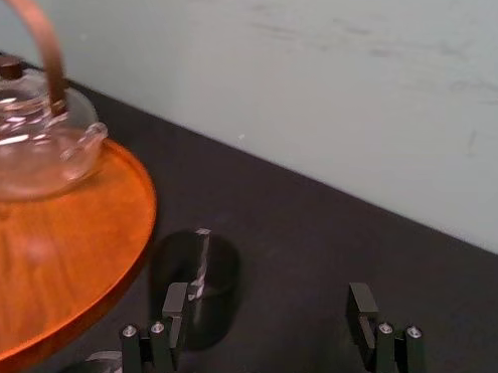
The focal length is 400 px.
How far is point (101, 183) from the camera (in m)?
0.418
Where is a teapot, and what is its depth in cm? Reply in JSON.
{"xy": [23, 137], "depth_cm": 35.2}
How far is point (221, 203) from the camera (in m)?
0.423
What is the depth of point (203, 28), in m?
0.485
